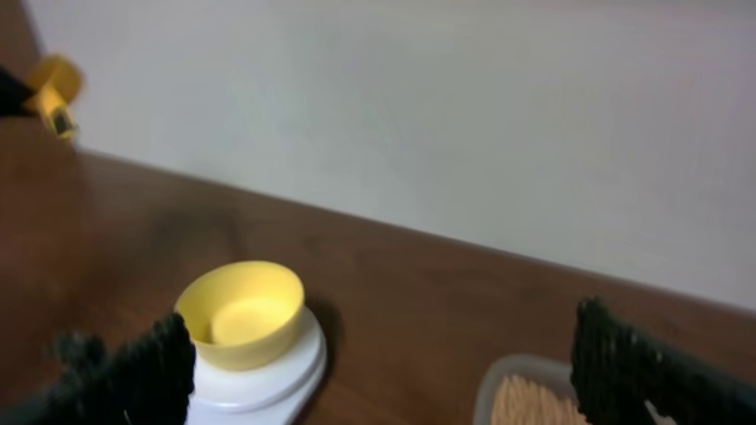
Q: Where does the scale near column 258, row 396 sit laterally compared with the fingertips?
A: 10.3 centimetres left
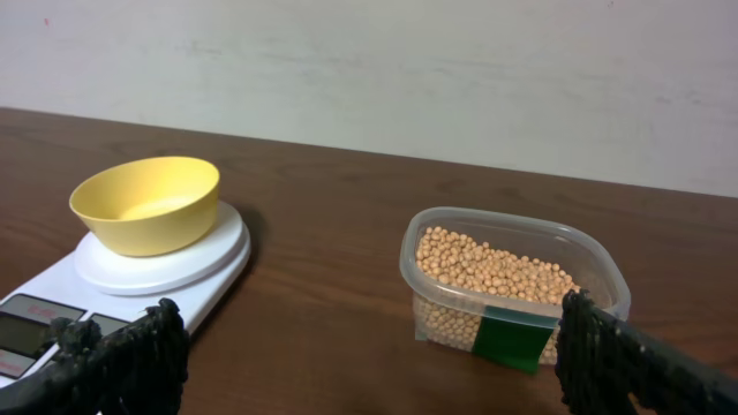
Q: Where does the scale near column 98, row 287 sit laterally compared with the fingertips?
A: 21.8 centimetres left
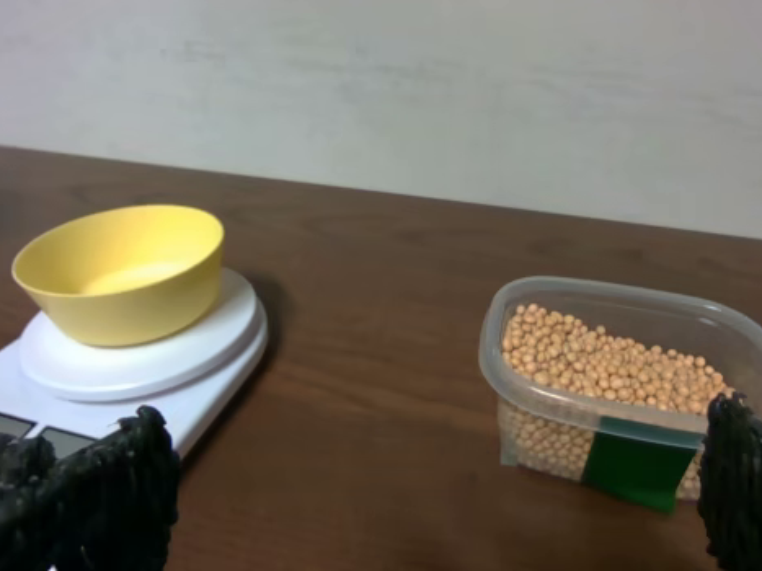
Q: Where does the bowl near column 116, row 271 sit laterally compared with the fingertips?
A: 22.4 centimetres left
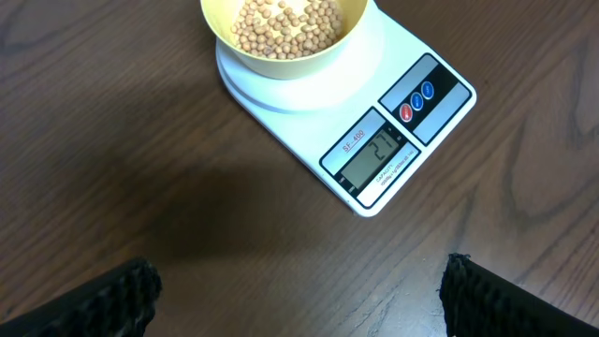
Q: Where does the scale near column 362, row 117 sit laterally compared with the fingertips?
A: 5.0 centimetres right
